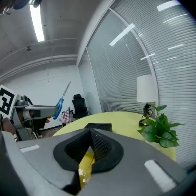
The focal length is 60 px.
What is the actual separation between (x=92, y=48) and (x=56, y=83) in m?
1.865

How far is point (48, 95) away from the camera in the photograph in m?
1.797

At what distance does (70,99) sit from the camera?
2.202m

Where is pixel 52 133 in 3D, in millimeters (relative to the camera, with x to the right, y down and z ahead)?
(-1610, 1280, 1505)

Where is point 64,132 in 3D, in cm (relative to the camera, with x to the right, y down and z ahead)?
(-33.4, 35.8, 47.8)

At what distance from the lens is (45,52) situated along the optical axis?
1459 mm

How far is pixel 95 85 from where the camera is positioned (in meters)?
1.351

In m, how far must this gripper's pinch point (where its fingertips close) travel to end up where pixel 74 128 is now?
0.577

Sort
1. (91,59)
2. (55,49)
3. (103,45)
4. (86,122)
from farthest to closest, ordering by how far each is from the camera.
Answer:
1. (55,49)
2. (91,59)
3. (103,45)
4. (86,122)

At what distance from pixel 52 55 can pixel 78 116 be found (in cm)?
275.8

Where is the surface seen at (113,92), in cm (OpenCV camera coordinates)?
(26.2, -9.7, 94.8)

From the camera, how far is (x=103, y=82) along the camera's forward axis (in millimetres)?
1113

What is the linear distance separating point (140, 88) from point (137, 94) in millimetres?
61

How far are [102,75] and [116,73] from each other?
1.163 feet

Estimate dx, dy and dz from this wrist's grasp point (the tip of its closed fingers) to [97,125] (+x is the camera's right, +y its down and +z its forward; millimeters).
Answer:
(22, 160, 319)

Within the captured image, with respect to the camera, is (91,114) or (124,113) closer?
(124,113)

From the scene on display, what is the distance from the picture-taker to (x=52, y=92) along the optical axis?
188.4cm

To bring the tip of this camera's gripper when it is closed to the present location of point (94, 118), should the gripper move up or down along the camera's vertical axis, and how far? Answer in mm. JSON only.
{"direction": "down", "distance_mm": 221}

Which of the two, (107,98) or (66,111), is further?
(66,111)

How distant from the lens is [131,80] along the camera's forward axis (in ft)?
2.129

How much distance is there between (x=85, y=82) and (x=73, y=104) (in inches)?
39.69

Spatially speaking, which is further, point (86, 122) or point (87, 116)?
point (87, 116)

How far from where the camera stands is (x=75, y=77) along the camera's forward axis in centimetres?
229.1

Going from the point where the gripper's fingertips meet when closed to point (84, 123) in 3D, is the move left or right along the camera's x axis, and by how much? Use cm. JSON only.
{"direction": "left", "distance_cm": 13.1}

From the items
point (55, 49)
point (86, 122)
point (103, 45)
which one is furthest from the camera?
point (55, 49)

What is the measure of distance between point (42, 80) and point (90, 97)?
2.134 meters

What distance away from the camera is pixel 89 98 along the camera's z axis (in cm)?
189.1
